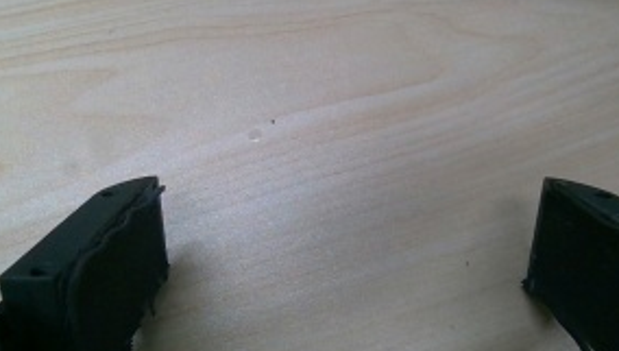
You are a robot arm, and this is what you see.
distance from camera to the point at 166,155: 12.3 centimeters
camera range to the point at 484,33: 14.3 centimeters
viewer distance to the point at 112,11: 14.8 centimeters
